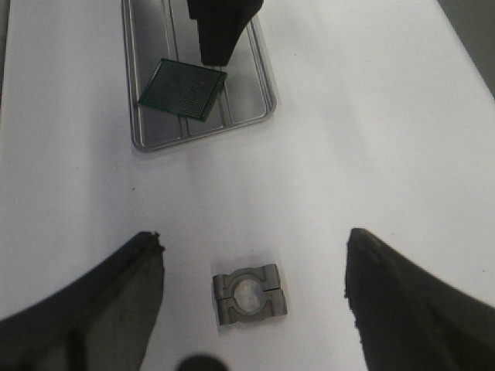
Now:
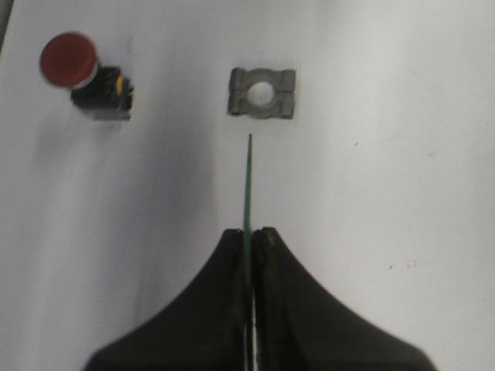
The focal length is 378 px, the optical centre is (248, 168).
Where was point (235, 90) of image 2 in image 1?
[221, 299]
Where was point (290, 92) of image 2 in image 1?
[276, 288]
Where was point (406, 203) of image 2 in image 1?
out of view
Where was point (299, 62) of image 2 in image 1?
[276, 249]
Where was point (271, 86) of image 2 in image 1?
[255, 282]
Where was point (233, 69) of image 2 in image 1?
[214, 277]
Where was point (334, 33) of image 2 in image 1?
[301, 211]
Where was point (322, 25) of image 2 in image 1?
[287, 205]
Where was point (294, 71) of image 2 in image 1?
[273, 264]
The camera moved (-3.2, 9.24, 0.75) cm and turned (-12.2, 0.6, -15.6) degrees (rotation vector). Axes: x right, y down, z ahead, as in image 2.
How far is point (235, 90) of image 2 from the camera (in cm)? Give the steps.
Match in image 1: (221, 299)
Lens distortion: small
Corrected for the turn = (221, 299) rotated by (12.2, -0.6, 15.6) degrees = (196, 203)
Shift in y = 203 − 90 = 113 px
Pixels from centre = 203 − 168 = 35 px
Depth = (focal length × move down − pixels from centre × move ahead) ÷ shift = (378 × 9.24 − 35 × 0.75) ÷ 113 = (3492.72 − 26.25) ÷ 113 = 3466.47 ÷ 113 = 30.7 cm
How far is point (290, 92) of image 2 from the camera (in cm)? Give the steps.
Match in image 1: (276, 288)
Lens distortion: small
Corrected for the turn = (276, 288) rotated by (12.2, -0.6, 15.6) degrees = (250, 207)
Shift in y = 207 − 92 = 115 px
Pixels from centre = 207 − 168 = 39 px
Depth = (focal length × move down − pixels from centre × move ahead) ÷ shift = (378 × 9.24 − 39 × 0.75) ÷ 115 = (3492.72 − 29.25) ÷ 115 = 3463.47 ÷ 115 = 30.1 cm
